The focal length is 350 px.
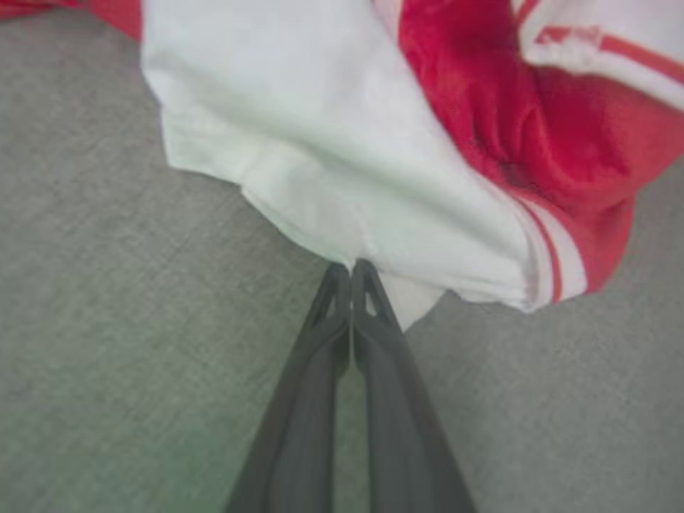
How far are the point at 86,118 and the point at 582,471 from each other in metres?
0.199

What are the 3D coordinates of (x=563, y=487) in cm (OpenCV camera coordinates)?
(7.5, 7.8, 11.2)

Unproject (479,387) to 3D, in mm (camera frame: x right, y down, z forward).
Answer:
(44, 41, 108)

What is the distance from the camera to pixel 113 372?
9.8 cm

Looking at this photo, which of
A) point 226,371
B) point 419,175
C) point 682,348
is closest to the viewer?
point 419,175

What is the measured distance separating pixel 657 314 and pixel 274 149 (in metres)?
0.148

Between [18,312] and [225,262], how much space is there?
57mm

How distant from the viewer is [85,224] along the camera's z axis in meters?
0.104

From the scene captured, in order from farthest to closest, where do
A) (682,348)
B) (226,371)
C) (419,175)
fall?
1. (682,348)
2. (226,371)
3. (419,175)

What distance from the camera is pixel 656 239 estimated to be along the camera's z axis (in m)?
0.122

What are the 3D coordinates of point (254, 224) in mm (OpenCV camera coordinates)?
(-26, -10, 106)

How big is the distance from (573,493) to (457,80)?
140mm

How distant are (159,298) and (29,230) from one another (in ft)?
0.141

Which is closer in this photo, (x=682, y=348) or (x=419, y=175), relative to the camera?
(x=419, y=175)

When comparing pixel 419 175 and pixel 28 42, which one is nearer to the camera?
pixel 419 175

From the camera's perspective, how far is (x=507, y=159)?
0.300ft

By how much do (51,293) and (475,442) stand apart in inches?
5.18

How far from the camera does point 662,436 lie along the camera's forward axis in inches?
4.72

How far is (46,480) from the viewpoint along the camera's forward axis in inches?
3.69

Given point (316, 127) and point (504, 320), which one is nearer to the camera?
point (316, 127)

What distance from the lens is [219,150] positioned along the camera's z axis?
0.321 ft

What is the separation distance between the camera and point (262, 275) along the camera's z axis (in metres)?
0.104

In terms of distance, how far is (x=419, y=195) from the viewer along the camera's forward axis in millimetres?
84
